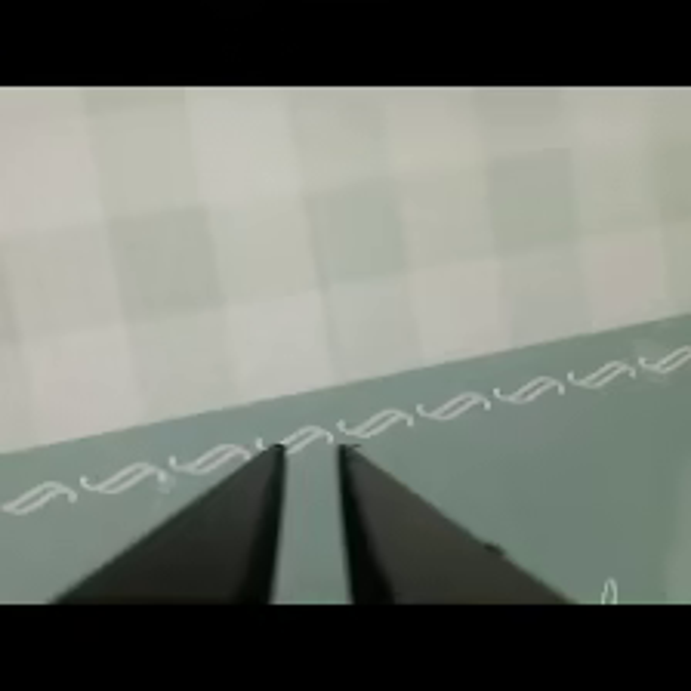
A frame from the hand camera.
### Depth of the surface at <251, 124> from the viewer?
It's roughly 29.6 centimetres from the lens.

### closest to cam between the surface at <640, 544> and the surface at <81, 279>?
The surface at <81, 279>, I think.

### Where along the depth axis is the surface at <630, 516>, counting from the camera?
Roughly 33.5 centimetres from the viewpoint.

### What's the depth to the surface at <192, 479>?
Around 29.9 centimetres.

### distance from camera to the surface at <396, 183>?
It's 30.9 centimetres away.

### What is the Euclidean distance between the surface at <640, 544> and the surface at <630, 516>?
1.4 centimetres

